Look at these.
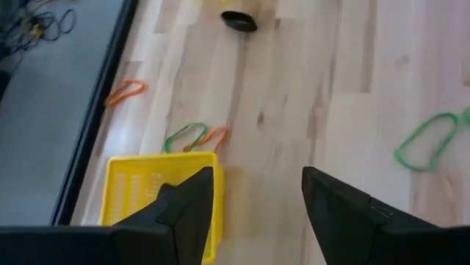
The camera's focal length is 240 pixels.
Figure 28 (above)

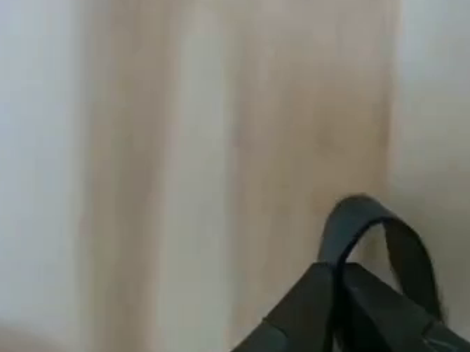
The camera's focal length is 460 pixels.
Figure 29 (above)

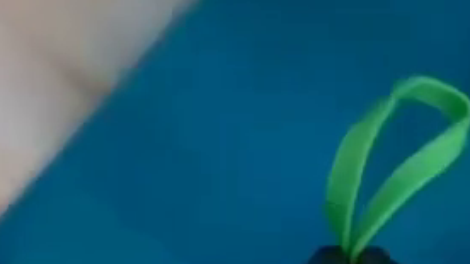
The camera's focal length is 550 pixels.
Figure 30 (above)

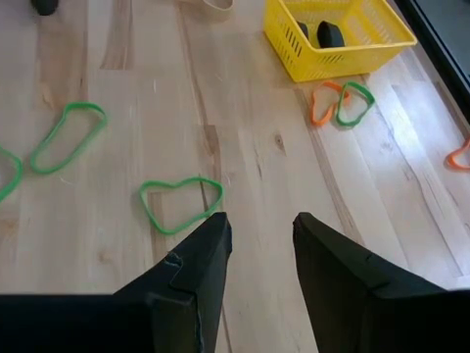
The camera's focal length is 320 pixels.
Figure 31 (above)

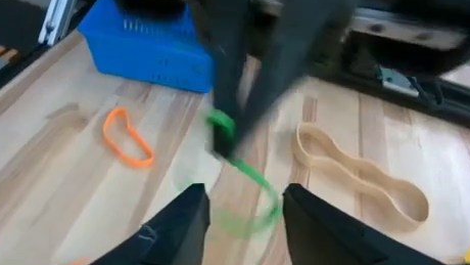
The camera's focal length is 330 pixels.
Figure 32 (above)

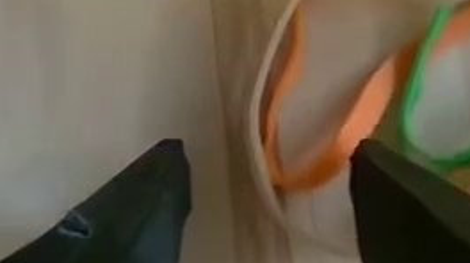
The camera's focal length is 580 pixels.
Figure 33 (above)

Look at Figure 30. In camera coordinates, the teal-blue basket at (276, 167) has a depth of 22 centimetres.
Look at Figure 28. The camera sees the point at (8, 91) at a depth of 203 centimetres.
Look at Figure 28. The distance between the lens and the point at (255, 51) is 35 centimetres.
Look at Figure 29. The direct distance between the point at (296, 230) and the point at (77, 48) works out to 8 centimetres.
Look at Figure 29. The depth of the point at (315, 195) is 13 centimetres.
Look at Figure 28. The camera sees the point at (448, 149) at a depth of 24 centimetres.
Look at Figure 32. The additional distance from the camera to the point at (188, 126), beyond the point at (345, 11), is 21 centimetres.
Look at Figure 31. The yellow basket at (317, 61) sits 32 centimetres from the camera.
